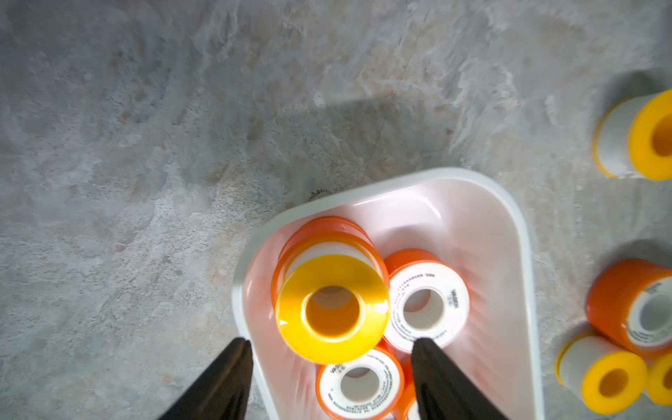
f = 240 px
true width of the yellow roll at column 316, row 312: 6 centimeters
